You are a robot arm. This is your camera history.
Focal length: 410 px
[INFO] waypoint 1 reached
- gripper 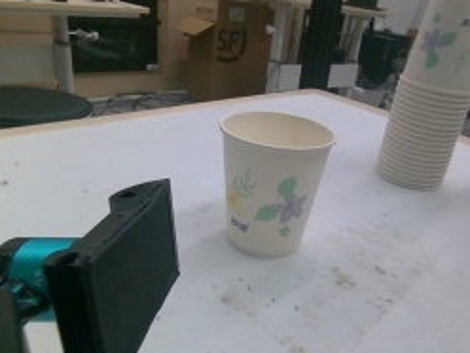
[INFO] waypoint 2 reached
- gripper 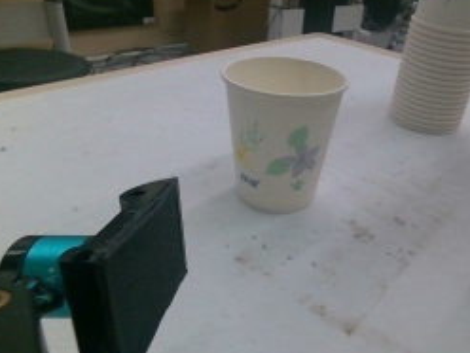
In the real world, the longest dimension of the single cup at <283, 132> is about 4 inches.
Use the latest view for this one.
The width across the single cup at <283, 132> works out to 2 inches.
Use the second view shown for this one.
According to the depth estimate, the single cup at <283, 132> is 9 inches from the camera.
